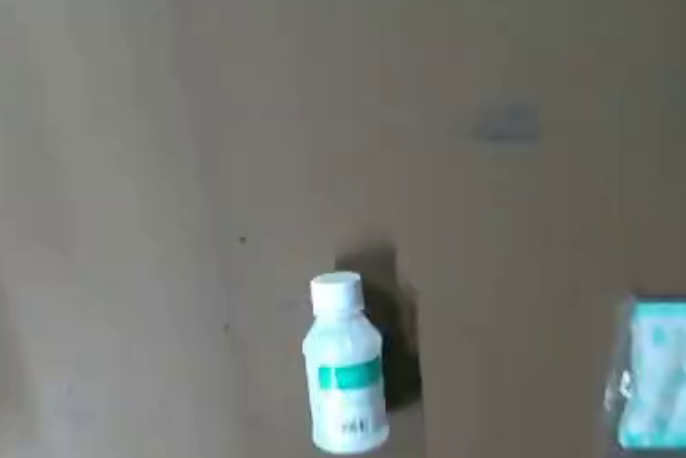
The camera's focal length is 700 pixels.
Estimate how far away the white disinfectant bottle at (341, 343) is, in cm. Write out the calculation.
Actual size ≈ 10.3 cm
Endpoints: (336, 272), (350, 452)
Size in pixels = √((350 − 336)² + (452 − 272)²) = 181 px
Distance = focal length × actual size ÷ size in pixels = 700 × 10.3 ÷ 181 = 39.8 cm
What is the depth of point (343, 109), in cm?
38.9
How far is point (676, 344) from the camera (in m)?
0.41
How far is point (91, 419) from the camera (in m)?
0.46
